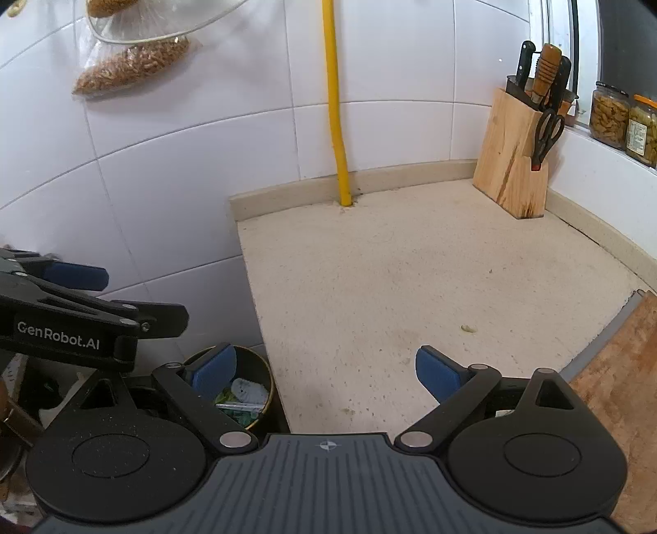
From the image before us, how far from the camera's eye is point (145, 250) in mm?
475

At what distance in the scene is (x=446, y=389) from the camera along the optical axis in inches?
3.89

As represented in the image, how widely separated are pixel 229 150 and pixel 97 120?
230 mm

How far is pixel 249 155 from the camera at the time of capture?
455 mm

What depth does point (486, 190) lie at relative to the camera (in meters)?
0.528

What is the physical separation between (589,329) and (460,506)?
355mm

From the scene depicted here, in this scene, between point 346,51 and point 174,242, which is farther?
point 174,242

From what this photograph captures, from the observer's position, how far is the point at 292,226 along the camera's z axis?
465mm

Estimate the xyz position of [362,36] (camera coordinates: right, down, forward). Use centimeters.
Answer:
(5.5, -39.3, 38.8)

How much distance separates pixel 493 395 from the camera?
0.251ft

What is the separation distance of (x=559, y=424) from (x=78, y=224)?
61.0 centimetres

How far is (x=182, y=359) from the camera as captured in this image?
0.630 m

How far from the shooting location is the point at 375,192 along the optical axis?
0.550m

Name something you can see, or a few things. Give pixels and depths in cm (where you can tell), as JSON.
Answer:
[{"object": "tiny crumb", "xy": [467, 328], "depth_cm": 28.2}, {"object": "yellow pipe", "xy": [338, 123], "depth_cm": 45.3}, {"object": "beige counter", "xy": [410, 254], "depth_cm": 38.7}, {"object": "wooden board", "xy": [616, 369]}, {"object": "wooden knife block", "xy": [513, 164], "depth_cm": 43.1}, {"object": "bin", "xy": [267, 371]}]

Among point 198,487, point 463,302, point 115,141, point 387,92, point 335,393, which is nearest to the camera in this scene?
point 198,487

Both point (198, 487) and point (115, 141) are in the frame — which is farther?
point (115, 141)

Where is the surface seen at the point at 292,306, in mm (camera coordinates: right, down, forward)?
(-39, 31, 325)

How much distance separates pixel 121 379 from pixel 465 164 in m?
0.685
